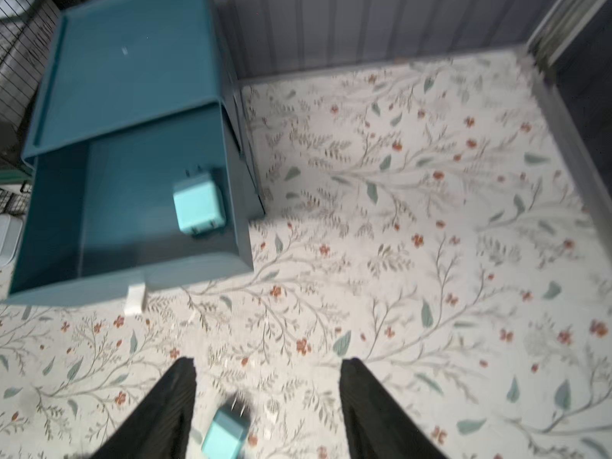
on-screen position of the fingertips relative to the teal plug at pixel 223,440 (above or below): above
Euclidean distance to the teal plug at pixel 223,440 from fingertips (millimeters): 272
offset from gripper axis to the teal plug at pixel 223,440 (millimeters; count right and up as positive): -56, -248
